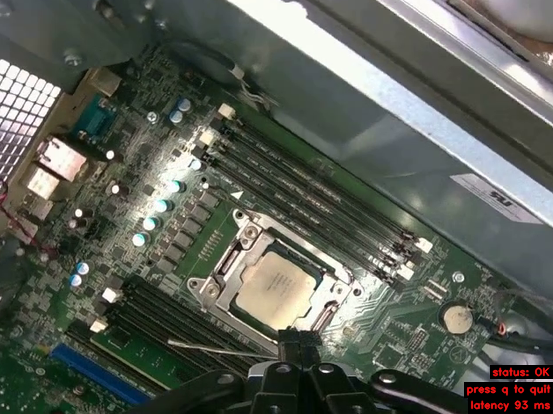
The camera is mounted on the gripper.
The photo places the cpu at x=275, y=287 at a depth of 228 millimeters.
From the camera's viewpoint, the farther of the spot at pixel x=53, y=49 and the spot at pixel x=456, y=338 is the spot at pixel x=456, y=338.
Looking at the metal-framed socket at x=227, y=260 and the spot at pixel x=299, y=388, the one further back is the metal-framed socket at x=227, y=260.
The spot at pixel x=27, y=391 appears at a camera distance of 193 millimeters.
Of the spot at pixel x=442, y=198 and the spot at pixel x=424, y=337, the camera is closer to the spot at pixel x=442, y=198.
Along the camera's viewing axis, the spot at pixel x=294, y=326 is 230 millimeters out.
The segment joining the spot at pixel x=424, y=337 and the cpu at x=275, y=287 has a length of 111 millimeters.
